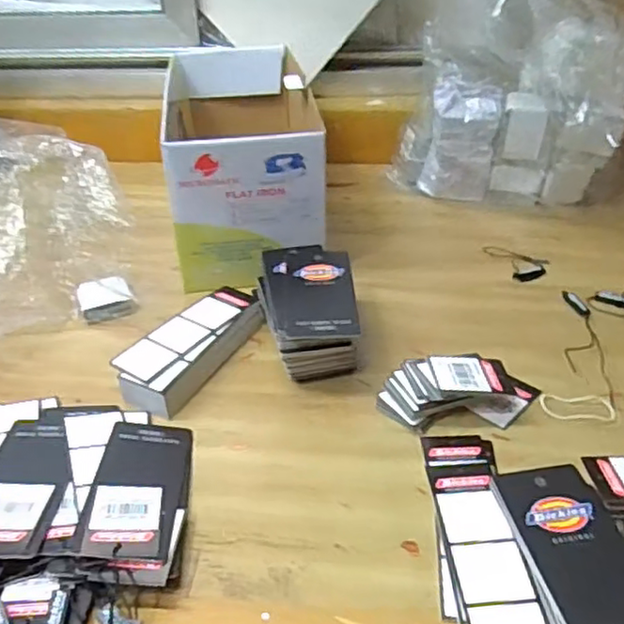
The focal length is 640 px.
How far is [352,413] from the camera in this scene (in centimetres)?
43.0

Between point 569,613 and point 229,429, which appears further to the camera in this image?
point 229,429

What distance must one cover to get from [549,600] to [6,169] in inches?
17.92

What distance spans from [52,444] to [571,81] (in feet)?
1.665

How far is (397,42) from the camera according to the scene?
0.758 metres

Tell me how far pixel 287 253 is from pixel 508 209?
28.3 cm

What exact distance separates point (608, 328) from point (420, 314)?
14.4 centimetres

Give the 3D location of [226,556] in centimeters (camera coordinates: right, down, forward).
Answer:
(-4.6, 13.1, 34.3)

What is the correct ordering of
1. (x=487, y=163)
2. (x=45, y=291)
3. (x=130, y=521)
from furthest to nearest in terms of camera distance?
1. (x=487, y=163)
2. (x=45, y=291)
3. (x=130, y=521)

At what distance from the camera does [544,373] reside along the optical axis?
0.459 metres

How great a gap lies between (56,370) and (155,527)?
190 millimetres

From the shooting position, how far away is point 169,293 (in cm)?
56.4

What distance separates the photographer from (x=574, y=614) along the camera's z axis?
0.945ft

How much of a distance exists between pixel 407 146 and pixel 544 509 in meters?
0.467

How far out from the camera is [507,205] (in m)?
0.673

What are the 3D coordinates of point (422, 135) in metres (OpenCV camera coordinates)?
(0.117, -0.186, 0.678)

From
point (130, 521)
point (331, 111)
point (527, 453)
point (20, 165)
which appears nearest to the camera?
point (130, 521)

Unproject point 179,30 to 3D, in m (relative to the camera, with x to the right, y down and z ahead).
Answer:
(-0.159, -0.337, 0.769)

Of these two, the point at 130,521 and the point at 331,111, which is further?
the point at 331,111

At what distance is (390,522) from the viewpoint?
1.177ft

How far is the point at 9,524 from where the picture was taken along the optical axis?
0.335 m

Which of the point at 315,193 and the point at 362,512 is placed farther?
the point at 315,193

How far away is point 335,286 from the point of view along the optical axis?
46.4 centimetres
